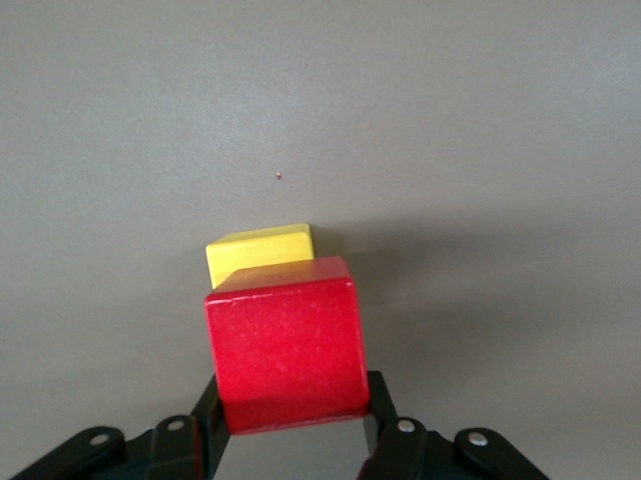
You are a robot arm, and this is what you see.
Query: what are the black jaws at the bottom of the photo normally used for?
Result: gripping and holding objects
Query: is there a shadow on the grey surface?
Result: yes, there is
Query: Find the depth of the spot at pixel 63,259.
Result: about 231 millimetres
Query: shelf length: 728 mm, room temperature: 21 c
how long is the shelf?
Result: the shelf is 728 mm long.
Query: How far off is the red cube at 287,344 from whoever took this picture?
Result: about 135 millimetres
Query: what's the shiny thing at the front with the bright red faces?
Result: it's a red block.
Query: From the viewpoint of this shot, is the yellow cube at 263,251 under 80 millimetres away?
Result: no
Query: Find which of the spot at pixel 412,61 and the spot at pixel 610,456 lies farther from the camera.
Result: the spot at pixel 610,456
